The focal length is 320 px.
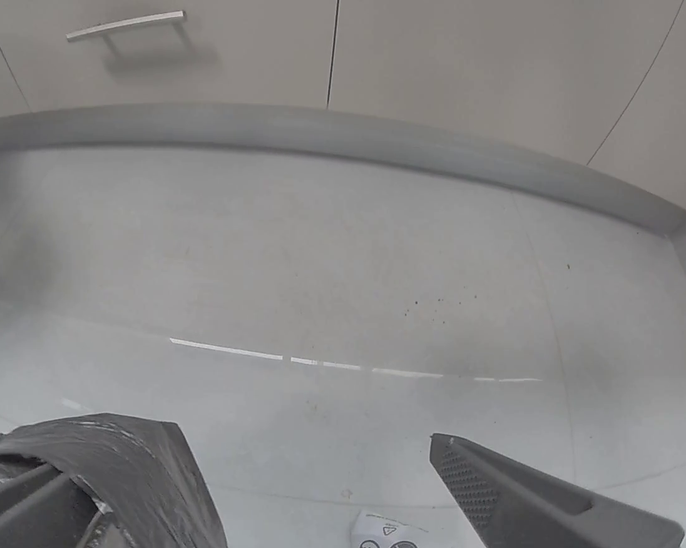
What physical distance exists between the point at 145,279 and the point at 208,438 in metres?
0.20

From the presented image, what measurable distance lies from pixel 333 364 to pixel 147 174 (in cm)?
39.3

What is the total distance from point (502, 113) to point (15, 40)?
2.094 ft

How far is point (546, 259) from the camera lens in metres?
0.47

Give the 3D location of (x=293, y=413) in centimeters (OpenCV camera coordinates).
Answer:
(-4.4, 13.3, 29.3)

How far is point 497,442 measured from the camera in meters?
0.31

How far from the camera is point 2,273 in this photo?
29.3 cm

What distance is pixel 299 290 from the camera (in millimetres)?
365

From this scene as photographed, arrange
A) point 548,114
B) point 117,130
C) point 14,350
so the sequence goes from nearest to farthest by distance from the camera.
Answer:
1. point 14,350
2. point 548,114
3. point 117,130

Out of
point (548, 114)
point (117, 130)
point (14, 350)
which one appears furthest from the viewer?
point (117, 130)

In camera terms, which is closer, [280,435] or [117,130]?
[280,435]

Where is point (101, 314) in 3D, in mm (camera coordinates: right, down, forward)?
(-272, 46, 301)

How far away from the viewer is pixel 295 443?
27.8 centimetres

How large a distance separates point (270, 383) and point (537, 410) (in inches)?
11.87

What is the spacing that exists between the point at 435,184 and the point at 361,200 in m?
0.14

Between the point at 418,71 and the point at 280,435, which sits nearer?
the point at 280,435

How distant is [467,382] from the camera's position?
0.34m

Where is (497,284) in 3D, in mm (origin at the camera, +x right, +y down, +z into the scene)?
(206, 14, 421)

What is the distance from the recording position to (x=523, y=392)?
1.139 feet

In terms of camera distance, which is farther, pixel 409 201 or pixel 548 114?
pixel 409 201

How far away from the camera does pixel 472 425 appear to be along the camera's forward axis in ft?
1.04

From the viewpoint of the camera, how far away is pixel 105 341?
0.937 ft

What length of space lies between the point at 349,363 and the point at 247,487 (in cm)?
15.6
